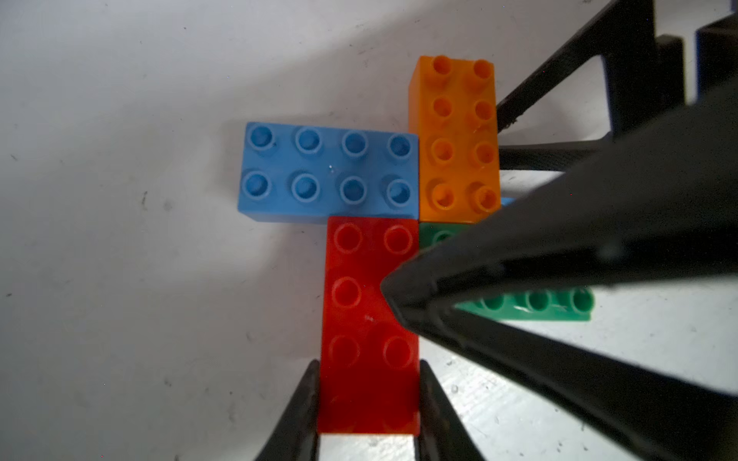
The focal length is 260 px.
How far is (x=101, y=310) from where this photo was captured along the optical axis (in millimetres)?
114

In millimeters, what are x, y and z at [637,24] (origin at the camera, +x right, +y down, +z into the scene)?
(94, -66, 90)

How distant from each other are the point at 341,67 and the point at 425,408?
14.7cm

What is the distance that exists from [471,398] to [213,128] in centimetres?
17.6

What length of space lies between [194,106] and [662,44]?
19.4cm

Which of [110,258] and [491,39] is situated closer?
[110,258]

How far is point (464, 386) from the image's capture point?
0.124 metres

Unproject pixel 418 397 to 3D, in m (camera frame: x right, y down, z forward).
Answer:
(0.016, 0.050, 0.081)

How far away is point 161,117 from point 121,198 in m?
0.041

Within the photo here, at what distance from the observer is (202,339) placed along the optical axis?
0.383 feet

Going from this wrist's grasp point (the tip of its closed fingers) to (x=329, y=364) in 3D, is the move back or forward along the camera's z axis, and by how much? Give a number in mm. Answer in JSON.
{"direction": "back", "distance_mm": 17}

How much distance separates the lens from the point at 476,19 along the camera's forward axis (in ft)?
0.493

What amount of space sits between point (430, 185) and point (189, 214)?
0.364ft

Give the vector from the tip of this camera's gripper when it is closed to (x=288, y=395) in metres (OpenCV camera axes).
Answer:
(-0.036, 0.022, 0.022)

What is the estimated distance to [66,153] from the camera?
0.121 metres

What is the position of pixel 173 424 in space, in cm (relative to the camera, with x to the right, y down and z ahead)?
(-8.4, 8.1, 11.2)

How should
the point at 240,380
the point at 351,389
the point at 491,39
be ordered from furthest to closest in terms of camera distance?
the point at 491,39 → the point at 240,380 → the point at 351,389

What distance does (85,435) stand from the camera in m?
0.108

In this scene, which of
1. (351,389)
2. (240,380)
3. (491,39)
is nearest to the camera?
(351,389)

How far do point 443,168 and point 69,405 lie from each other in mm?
179

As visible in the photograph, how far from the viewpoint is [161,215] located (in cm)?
12.1

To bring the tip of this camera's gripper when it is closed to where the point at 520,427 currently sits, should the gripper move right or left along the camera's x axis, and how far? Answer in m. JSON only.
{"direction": "right", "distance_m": 0.073}

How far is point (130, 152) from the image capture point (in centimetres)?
12.4

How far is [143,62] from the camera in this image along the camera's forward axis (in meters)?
0.130

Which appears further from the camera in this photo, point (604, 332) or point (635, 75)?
point (604, 332)

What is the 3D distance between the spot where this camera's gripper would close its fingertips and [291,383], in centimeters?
4.5

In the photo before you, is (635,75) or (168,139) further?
(168,139)
